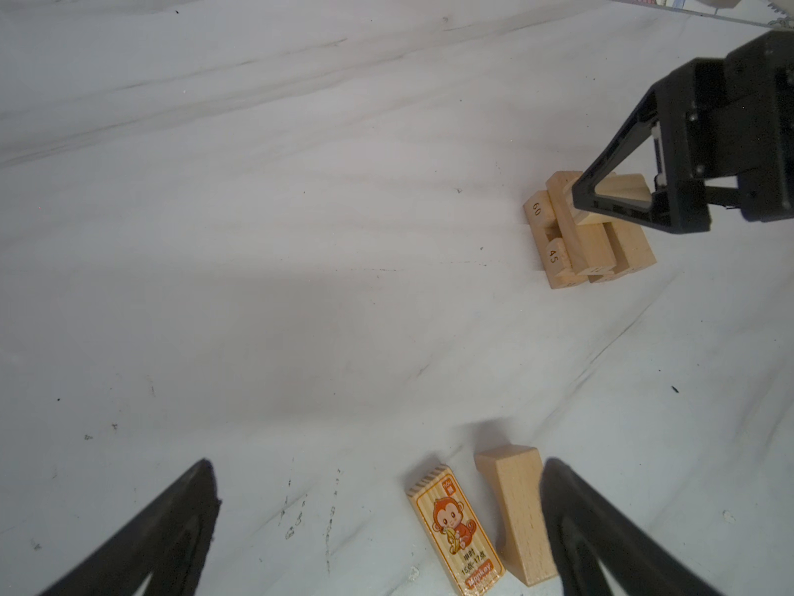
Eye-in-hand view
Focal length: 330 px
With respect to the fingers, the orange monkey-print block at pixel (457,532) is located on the right.
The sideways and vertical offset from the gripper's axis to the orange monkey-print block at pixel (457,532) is 1.8 inches right and 4.5 inches down.
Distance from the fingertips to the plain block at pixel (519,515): 5.5 inches.
